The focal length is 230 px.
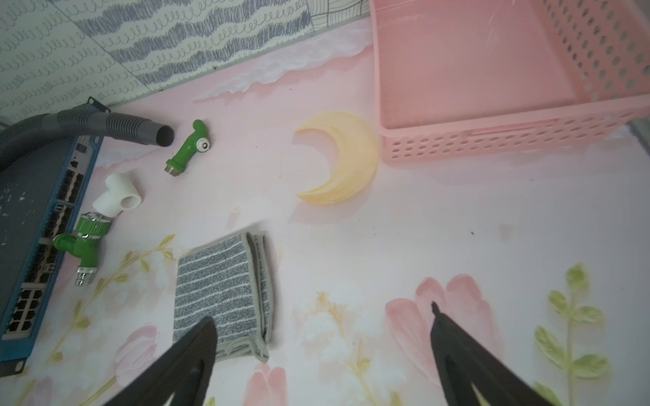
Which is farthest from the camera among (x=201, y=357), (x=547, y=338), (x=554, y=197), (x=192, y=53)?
(x=192, y=53)

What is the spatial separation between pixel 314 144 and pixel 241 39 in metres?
0.332

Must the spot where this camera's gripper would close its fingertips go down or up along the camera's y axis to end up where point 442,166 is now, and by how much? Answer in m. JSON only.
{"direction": "up", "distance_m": 0.092}

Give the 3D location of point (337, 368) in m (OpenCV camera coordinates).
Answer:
(0.017, 0.172, 0.249)

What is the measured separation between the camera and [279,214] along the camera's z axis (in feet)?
1.111

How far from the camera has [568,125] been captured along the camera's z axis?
0.237 m

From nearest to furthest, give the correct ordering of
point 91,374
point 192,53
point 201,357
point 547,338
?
point 201,357
point 547,338
point 91,374
point 192,53

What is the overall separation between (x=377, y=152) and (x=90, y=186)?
586 mm

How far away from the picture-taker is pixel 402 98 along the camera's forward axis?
0.356 meters

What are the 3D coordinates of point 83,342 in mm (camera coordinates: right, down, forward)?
(-358, 201, 341)

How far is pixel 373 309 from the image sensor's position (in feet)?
0.858

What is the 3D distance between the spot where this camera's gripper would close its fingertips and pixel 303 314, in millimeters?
201

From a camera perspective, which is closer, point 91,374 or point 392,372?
point 392,372

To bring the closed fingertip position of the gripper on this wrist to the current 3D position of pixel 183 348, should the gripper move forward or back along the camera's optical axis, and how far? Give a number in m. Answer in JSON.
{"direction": "back", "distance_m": 0.020}

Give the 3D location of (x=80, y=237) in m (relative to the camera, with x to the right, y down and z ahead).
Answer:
(-0.401, 0.059, 0.377)

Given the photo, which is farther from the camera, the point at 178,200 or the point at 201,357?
the point at 178,200

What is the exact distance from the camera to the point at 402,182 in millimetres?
309

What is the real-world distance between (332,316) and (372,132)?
0.247 metres

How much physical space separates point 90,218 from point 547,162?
67.7 centimetres

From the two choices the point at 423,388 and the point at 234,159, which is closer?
the point at 423,388

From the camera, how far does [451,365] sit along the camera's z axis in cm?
8.3

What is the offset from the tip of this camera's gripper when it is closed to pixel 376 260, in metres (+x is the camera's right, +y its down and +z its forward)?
(0.067, 0.019, 0.185)

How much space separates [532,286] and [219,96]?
573 millimetres

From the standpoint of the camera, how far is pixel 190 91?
51.3cm

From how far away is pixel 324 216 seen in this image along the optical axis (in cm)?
31.9

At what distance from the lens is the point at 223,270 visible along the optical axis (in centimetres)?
32.2

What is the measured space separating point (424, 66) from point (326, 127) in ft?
0.597
